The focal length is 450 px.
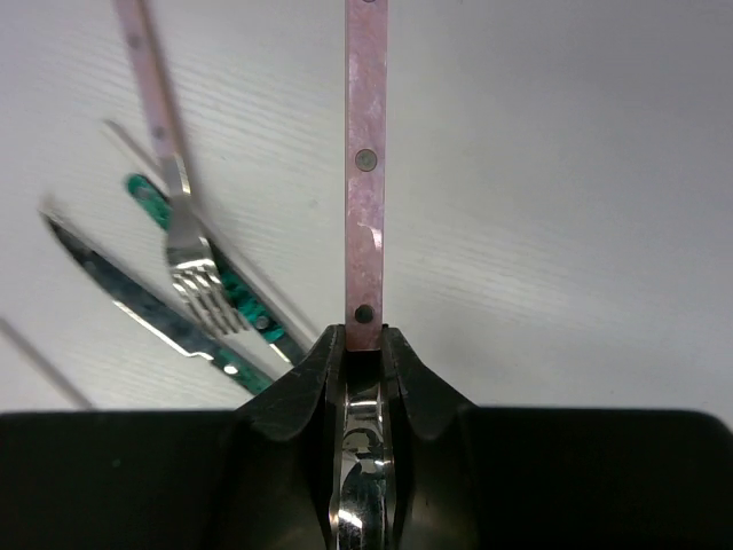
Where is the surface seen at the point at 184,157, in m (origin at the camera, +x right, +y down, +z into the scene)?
(-0.095, -0.062, 0.240)

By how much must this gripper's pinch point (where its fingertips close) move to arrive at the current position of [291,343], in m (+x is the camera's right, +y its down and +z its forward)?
(-0.040, 0.018, 0.102)

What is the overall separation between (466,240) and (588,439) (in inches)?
8.76

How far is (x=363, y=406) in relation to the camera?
144 mm

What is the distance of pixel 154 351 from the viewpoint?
254mm

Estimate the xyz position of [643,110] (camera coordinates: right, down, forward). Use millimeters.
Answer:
(151, -87, 240)

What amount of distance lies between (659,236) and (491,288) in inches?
3.84

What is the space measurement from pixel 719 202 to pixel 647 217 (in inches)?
1.61

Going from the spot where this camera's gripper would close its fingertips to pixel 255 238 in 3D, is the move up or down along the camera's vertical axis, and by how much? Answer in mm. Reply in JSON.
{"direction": "up", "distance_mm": 39}

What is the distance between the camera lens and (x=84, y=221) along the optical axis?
24.4cm

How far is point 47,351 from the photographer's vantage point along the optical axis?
0.253 meters

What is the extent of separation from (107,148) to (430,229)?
0.179 meters

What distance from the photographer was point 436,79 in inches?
9.33

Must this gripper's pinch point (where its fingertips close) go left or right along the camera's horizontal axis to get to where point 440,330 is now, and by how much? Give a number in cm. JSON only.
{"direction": "right", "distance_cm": 4.4}

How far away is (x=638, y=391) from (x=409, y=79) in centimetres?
22.0

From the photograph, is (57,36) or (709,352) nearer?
(57,36)

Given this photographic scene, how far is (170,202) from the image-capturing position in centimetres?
24.1

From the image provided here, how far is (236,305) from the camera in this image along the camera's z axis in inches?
9.69

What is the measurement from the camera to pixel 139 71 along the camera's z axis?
234mm

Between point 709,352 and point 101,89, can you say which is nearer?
point 101,89

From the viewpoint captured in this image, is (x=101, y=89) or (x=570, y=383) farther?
(x=570, y=383)

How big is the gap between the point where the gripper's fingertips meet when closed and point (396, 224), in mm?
110

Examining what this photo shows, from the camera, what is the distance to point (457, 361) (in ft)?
0.843

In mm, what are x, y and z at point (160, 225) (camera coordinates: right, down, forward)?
(-108, -26, 241)

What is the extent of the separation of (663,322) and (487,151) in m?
0.141
